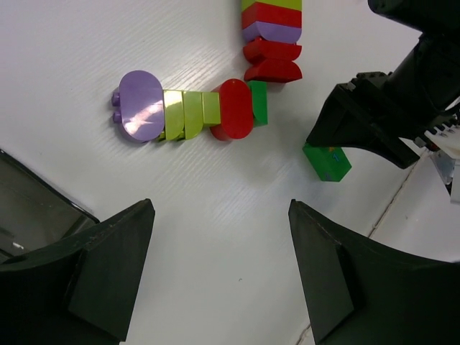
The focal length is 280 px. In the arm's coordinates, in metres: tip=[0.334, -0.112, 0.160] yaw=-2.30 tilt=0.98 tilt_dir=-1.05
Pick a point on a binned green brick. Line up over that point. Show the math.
Binned green brick: pixel (257, 88)
Going straight down, the gripper lands at: (162, 196)
Error right in the picture ≈ 0.097 m
Error up in the picture ≈ 0.116 m
Picture right, in the arm's axes = (cos(yaw), sin(yaw)) = (cos(-2.30), sin(-2.30)) = (-0.666, -0.746)
Picture up, in the arm's axes = (-sin(yaw), cos(yaw)) = (0.746, -0.666)
Move = error right × picture right + error up × picture up = 0.097 × (-0.666, -0.746) + 0.116 × (0.746, -0.666) = (0.022, -0.150) m
Goal = tip + move = (0.334, -0.112) + (0.022, -0.150) = (0.356, -0.262) m
Distance to move = √(0.022² + (-0.150)²) = 0.152 m
Already lined up (within 0.02 m)? 0.152 ≥ 0.02, so no
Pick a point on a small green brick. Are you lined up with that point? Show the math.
Small green brick: pixel (329, 162)
Going straight down, the gripper lands at: (162, 196)
Error right in the picture ≈ 0.207 m
Error up in the picture ≈ 0.037 m
Picture right, in the arm's axes = (cos(yaw), sin(yaw)) = (cos(-2.30), sin(-2.30)) = (-0.666, -0.746)
Picture up, in the arm's axes = (-sin(yaw), cos(yaw)) = (0.746, -0.666)
Move = error right × picture right + error up × picture up = 0.207 × (-0.666, -0.746) + 0.037 × (0.746, -0.666) = (-0.110, -0.179) m
Goal = tip + move = (0.334, -0.112) + (-0.110, -0.179) = (0.224, -0.291) m
Distance to move = √((-0.110)² + (-0.179)²) = 0.210 m
Lined up (within 0.02 m)? 0.210 ≥ 0.02, so no
